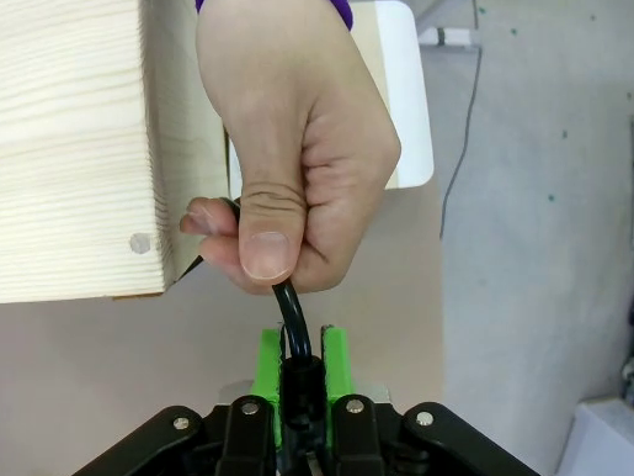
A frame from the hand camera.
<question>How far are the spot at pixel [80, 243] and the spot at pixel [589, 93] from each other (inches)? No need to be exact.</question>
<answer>72in</answer>
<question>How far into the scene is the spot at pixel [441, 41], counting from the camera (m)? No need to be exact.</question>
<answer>1.34m</answer>
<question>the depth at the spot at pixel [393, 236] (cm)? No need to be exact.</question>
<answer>51cm</answer>
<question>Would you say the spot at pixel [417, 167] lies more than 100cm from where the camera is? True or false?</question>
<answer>false</answer>
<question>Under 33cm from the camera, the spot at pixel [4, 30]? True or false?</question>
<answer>true</answer>
